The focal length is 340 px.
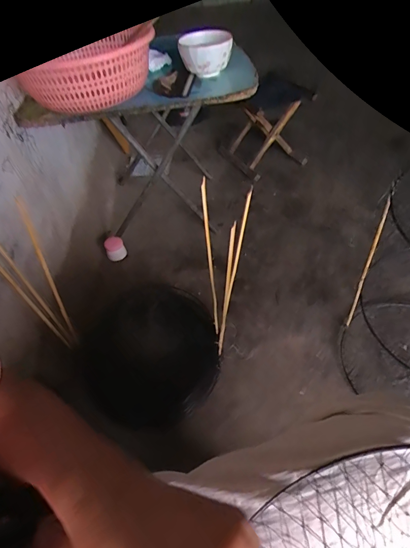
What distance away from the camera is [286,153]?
148.2 cm

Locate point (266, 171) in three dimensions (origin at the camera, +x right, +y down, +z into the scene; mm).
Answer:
(248, -415, 1392)

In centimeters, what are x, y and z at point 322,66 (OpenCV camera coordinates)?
(51.6, -90.8, 150.7)

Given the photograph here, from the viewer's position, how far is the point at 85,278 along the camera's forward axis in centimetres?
106.7

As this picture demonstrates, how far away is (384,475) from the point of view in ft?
0.952

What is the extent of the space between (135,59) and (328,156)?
3.346ft

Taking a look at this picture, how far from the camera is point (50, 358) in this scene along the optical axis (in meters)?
0.739

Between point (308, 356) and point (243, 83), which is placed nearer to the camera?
point (308, 356)

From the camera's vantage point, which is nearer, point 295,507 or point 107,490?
point 107,490

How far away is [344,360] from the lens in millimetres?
820

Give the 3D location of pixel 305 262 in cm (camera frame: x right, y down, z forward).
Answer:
(30.3, -3.5, 103.9)

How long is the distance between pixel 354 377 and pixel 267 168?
2.981 ft

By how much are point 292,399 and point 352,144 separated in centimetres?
124.0

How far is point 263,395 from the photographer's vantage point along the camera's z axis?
2.537 ft

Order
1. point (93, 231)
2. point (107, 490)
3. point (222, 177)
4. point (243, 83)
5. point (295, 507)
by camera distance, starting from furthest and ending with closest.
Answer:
point (222, 177) → point (93, 231) → point (243, 83) → point (295, 507) → point (107, 490)

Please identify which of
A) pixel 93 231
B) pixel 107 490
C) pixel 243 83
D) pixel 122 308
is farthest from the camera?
pixel 93 231

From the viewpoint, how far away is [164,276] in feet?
3.639

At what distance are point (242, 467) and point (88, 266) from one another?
872 millimetres

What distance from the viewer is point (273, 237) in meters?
1.112

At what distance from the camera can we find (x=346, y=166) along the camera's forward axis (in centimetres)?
141.5

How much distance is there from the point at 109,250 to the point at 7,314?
1.605ft

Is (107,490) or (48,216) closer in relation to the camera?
(107,490)

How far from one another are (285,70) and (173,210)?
77.8 centimetres
